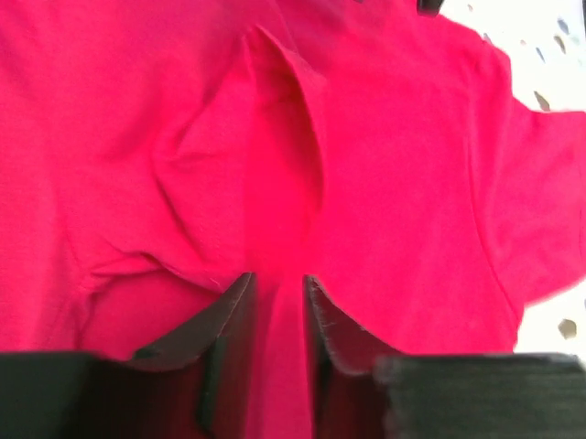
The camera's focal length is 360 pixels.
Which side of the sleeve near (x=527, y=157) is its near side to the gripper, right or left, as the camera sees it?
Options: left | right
left
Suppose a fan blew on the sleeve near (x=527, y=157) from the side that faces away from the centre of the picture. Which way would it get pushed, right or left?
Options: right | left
left
